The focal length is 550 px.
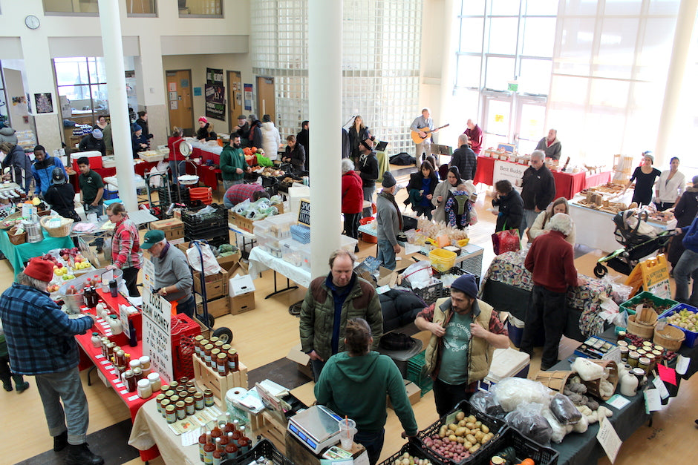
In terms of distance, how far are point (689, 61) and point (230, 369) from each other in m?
10.9

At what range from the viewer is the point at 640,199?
9.86 m

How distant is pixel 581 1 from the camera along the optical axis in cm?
1245

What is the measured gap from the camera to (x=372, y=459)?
392 centimetres

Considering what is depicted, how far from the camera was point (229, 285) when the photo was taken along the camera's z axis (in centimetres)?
735

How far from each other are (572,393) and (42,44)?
13.8 metres

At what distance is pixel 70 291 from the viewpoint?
6148mm

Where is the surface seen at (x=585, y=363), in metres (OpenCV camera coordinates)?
(1.91, 1.06, 4.47)

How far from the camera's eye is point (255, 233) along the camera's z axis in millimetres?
7879

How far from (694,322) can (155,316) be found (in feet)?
16.9

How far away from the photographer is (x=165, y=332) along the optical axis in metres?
4.67

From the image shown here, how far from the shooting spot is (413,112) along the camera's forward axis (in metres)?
16.0

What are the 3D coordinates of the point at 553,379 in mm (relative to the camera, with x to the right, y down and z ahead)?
(1691, 1215, 4582)

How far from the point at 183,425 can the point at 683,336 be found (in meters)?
4.54

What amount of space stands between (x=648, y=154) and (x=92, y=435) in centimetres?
945

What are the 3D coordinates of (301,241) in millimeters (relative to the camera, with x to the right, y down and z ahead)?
(-638, 119, 7379)

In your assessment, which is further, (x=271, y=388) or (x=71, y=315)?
(x=71, y=315)

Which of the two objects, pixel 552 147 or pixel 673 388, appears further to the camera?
pixel 552 147

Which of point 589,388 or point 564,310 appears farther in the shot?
point 564,310

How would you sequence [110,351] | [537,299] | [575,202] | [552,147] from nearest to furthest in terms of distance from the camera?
[110,351] → [537,299] → [575,202] → [552,147]

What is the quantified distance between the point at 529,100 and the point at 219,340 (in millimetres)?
12038

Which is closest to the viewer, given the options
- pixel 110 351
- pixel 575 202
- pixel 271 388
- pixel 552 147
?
pixel 271 388

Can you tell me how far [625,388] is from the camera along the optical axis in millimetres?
4598
